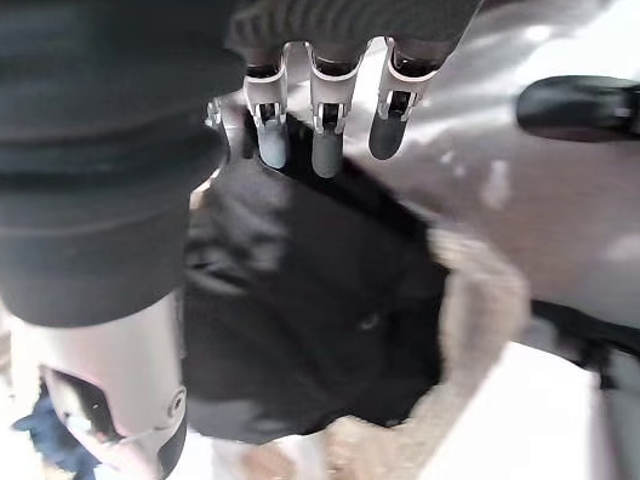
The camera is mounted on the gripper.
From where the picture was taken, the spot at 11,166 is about 4.4 centimeters away.
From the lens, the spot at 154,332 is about 6.6 centimeters away.
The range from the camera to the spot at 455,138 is 58.1 centimeters.
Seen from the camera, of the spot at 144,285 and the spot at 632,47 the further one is the spot at 632,47.
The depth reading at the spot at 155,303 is 6.4 centimeters.
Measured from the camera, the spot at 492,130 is 55.9 centimeters away.
